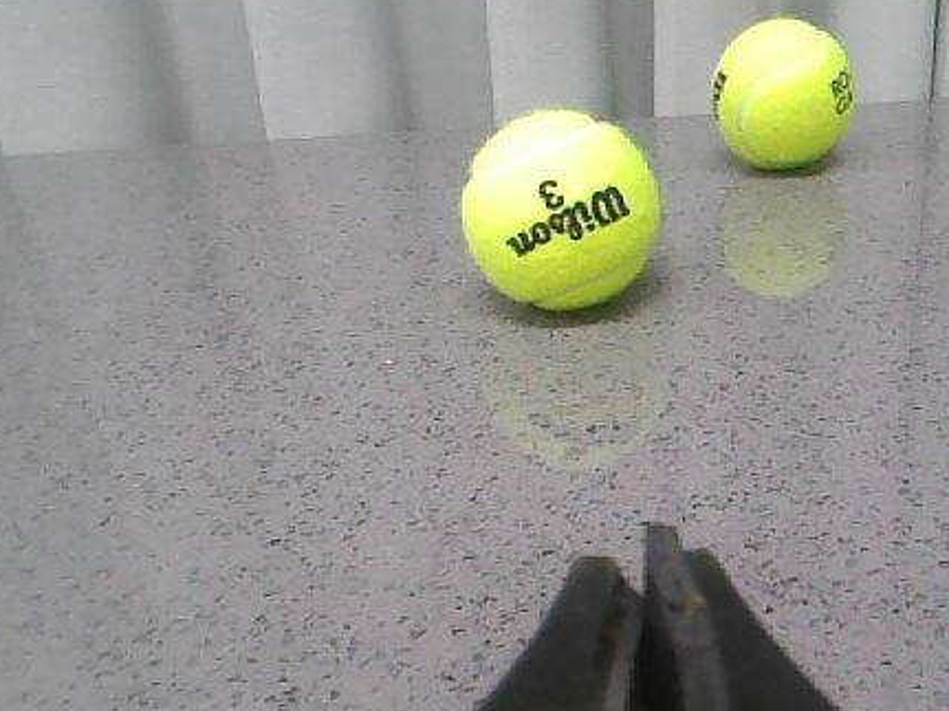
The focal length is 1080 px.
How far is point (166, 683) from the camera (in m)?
0.231
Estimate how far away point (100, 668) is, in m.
0.237
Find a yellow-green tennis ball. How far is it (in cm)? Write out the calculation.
Location: (560, 203)
Edges: (468, 183), (654, 236)
Apparent span = √((654 − 468)² + (236 − 183)²) = 193 px
Real span ≈ 6.9 cm
Depth = focal length × real span / apparent span = 1080 × 6.9 / 193 = 38.6 cm
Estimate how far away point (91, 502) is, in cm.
30.2
